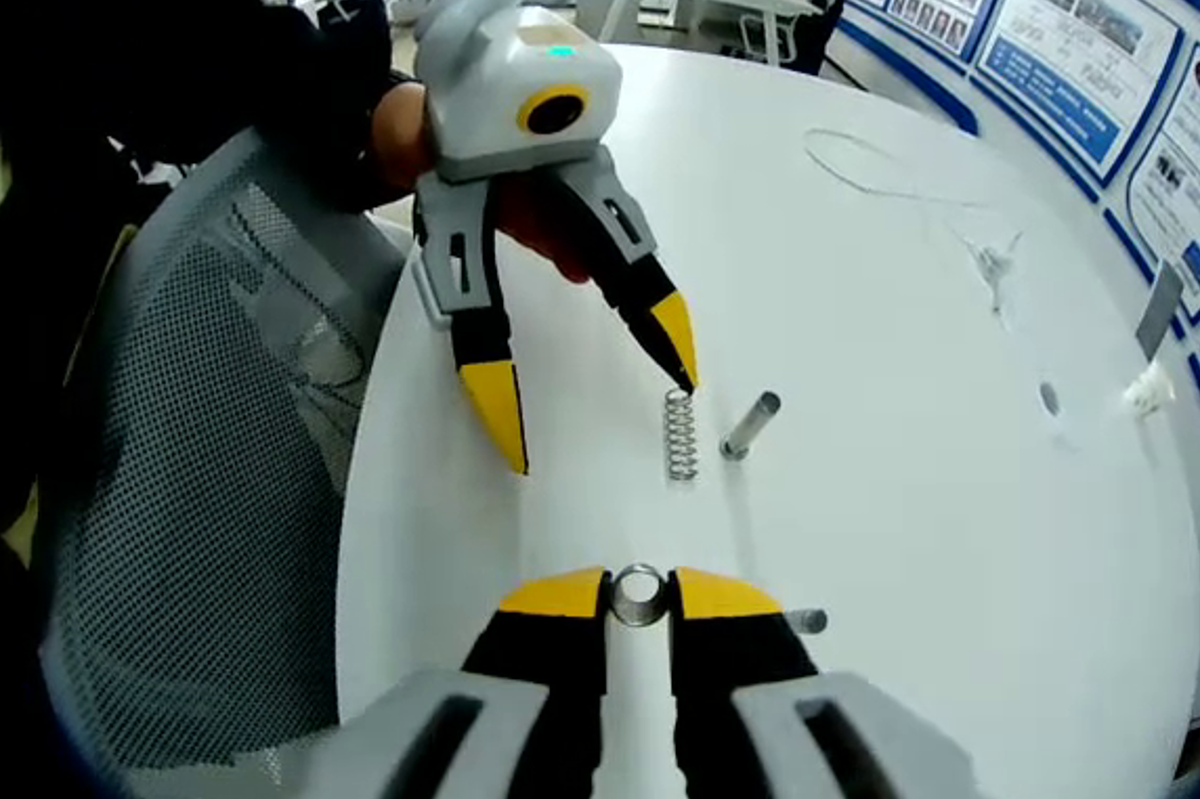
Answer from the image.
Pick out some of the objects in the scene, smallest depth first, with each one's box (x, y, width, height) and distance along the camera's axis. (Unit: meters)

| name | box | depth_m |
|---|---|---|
| metal cylinder | [785, 608, 44, 27] | 0.148 |
| metal cylinder | [720, 392, 60, 69] | 0.238 |
| metal spring | [663, 388, 36, 94] | 0.250 |

